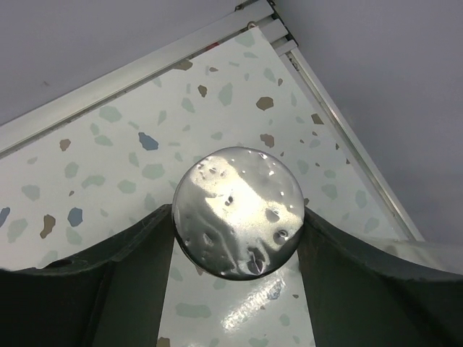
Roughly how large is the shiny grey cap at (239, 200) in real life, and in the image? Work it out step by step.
Physical span ≈ 5.8 cm
Endpoints: (226, 278), (248, 148)
Span in the image = √((248 − 226)² + (278 − 148)²) = 132 px
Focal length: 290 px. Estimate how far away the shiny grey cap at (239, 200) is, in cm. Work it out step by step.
Depth = focal length × physical span ÷ span in the image = 290 × 5.8 ÷ 132 = 12.7 cm
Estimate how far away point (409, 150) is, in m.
0.31
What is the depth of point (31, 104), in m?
0.25
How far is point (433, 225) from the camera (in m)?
0.33
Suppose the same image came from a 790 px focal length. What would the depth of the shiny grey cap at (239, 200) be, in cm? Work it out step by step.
Depth = focal length × physical span ÷ span in the image = 790 × 5.8 ÷ 132 = 34.7 cm
